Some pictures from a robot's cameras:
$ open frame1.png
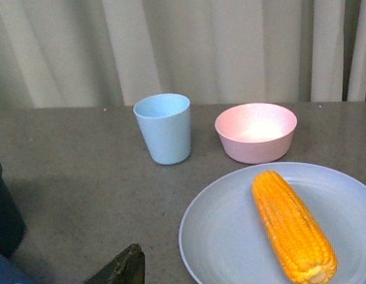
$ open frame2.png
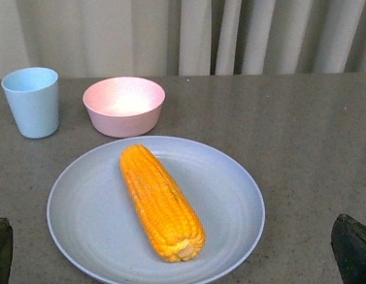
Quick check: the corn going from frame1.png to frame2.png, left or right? Left.
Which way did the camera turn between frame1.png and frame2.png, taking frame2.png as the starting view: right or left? Left.
